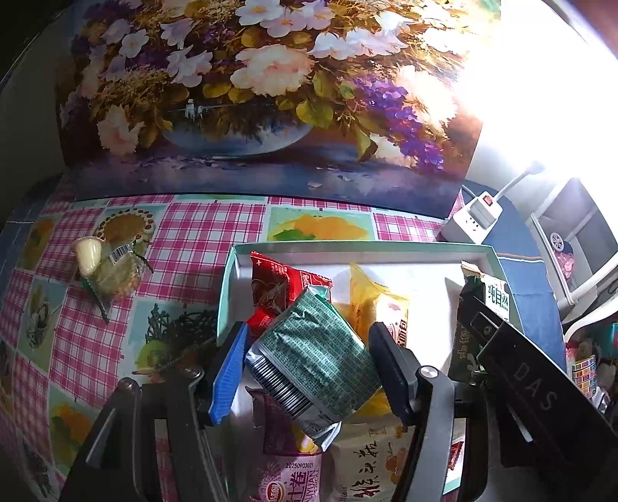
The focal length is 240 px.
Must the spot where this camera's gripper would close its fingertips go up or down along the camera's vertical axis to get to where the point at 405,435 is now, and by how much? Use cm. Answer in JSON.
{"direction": "down", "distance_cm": 8.9}

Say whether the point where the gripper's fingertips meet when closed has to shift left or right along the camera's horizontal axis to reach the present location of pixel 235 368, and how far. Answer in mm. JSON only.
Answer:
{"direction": "left", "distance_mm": 29}

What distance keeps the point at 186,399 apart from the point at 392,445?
0.146 metres

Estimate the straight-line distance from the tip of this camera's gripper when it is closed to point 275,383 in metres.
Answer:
0.047

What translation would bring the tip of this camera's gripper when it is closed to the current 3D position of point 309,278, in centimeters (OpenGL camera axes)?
(0.2, 2.5, -4.6)

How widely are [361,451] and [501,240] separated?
0.349 meters

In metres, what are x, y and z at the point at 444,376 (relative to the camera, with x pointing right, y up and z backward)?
(0.048, -0.039, -0.066)

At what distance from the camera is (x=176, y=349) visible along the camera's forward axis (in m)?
0.169

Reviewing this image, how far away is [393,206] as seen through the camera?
0.270 metres

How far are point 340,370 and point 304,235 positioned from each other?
0.168 meters

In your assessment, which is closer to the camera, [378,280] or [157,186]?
[378,280]

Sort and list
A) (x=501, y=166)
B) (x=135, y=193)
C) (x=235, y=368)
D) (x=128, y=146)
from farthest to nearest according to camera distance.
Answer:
(x=501, y=166)
(x=135, y=193)
(x=128, y=146)
(x=235, y=368)

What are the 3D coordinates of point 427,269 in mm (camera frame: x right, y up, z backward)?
(127, -4, -230)

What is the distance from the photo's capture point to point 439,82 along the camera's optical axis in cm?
16.0

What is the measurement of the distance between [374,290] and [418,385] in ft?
0.334

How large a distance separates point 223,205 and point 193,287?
10.4 cm

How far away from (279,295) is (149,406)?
110mm

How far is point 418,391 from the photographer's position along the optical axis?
66 mm

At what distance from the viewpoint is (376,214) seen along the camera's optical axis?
10.50 inches

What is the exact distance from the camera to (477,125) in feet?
0.604

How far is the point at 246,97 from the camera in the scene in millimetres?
185

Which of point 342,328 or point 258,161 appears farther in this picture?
point 258,161

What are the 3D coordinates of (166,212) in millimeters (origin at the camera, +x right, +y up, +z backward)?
(-168, 63, -240)

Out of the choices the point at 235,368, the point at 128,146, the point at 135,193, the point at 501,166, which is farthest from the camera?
the point at 501,166

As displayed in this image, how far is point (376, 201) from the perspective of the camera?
0.875ft

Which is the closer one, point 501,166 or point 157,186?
point 157,186

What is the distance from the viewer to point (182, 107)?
18.4cm
